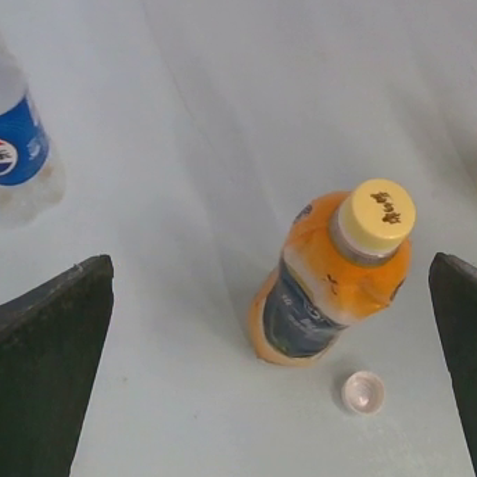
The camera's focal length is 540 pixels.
Q1. If the gripper traveled in a straight line from the camera to each object, which trip would be shorter, the small white cap at (363, 387) or the shorter orange bottle at (345, 258)?
A1. the shorter orange bottle

Q2. Going by the picture, should the shorter orange bottle at (345, 258) be shifted left or right to make it less off-centre?
A2. left

